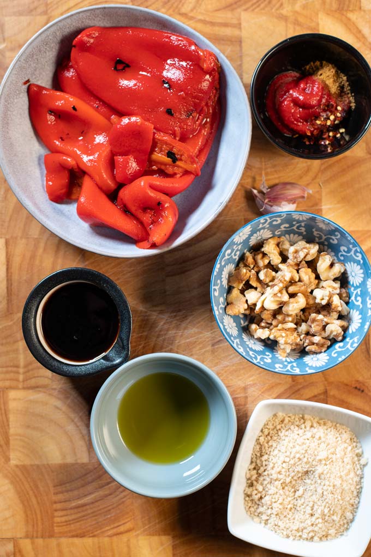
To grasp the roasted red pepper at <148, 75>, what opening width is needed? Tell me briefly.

The roasted red pepper at <148, 75>: about 6.5 cm.

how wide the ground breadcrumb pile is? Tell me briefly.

Maybe 8.9 cm.

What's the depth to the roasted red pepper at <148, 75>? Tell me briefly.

54.1 cm, roughly.

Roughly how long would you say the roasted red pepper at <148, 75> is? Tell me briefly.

10.6 cm end to end.

